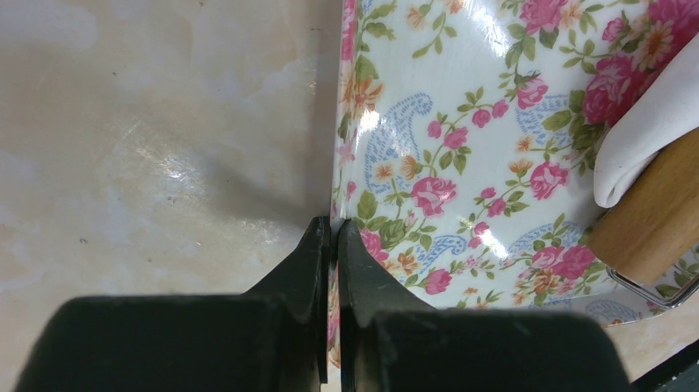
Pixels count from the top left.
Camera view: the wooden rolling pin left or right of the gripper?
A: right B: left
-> A: right
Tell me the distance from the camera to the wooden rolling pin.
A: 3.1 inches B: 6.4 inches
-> B: 6.4 inches
